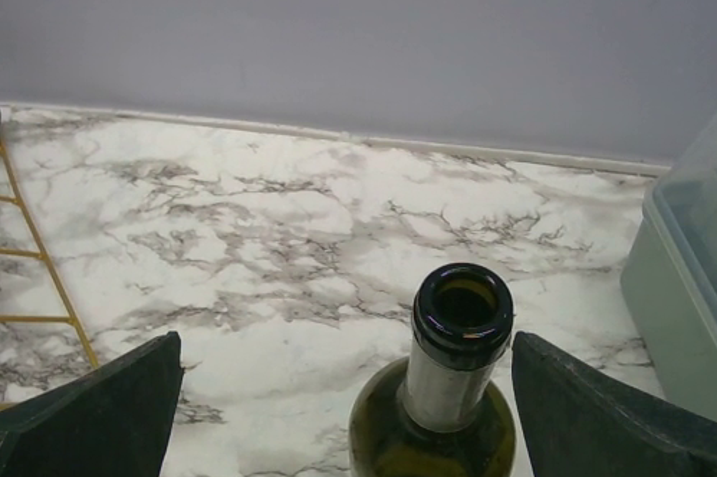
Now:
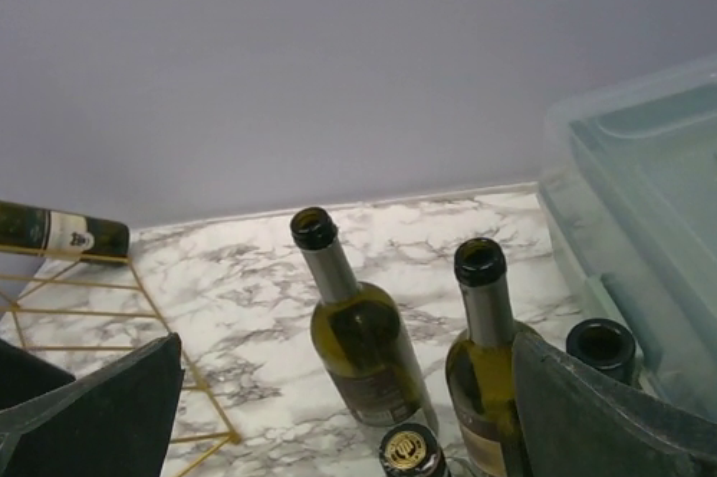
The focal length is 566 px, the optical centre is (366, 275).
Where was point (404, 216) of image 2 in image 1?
[410, 169]
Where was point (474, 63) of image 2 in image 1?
out of view
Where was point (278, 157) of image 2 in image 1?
[244, 45]
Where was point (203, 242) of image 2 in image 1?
[111, 145]
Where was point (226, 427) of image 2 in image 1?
hidden
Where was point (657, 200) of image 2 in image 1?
out of view
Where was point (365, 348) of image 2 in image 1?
out of view
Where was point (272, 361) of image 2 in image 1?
[210, 362]
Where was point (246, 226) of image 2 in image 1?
[179, 134]
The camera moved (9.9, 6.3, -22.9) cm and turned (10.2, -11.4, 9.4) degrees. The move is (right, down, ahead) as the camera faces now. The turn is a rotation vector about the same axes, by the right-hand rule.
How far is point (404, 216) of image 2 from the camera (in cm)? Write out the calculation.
Same point in image 1: (410, 169)
Lens distortion: small
Without the rotation = (410, 169) rotated by (-10.2, 11.4, -9.4) degrees = (514, 254)
Shift in x = 514 - 404 = 110 px
Pixels from centre = 514 - 366 = 148 px
Depth = (focal length × move right - pixels from centre × move ahead) / shift = (566 × 9.9 - 148 × (-22.9)) / 110 = (5603.4 - (-3389.2)) / 110 = 8992.6 / 110 = 81.8 cm
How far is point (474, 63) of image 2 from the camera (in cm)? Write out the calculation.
Same point in image 1: out of view, so can't triangulate
Depth ≈ 69.2 cm
